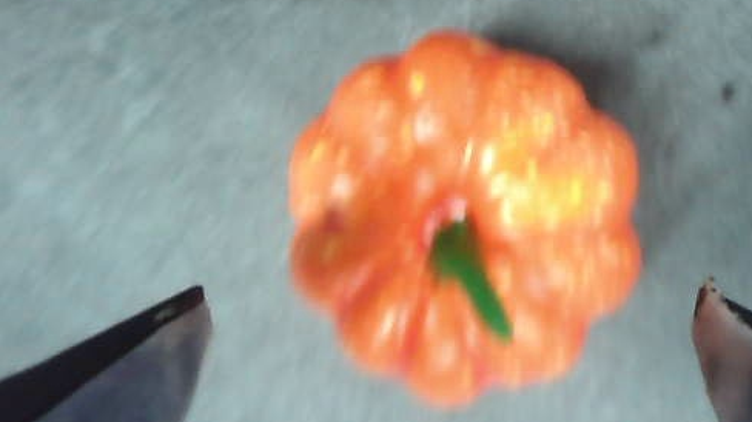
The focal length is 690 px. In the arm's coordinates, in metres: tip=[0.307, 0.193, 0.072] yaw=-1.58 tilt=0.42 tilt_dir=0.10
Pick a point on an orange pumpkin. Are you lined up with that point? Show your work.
Orange pumpkin: at (464, 190)
Where the gripper would land: (455, 298)
Gap right in the picture ≈ 0.001 m
Gap up in the picture ≈ 0.023 m
Picture right, in the arm's axes = (cos(yaw), sin(yaw)) = (cos(-1.58), sin(-1.58)) = (-0.009, -1.000)
Picture up, in the arm's axes = (-sin(yaw), cos(yaw)) = (1.000, -0.009)
Move = gap right * picture right + gap up * picture up = 0.001 * (-0.009, -1.000) + 0.023 * (1.000, -0.009) = (0.023, -0.001) m
New position = tip + move = (0.307, 0.193) + (0.023, -0.001) = (0.330, 0.192) m
Distance to move = sqrt(0.023^2 + (-0.001)^2) = 0.023 m
Lined up (within 0.02 m)? 0.023 >= 0.02, so no
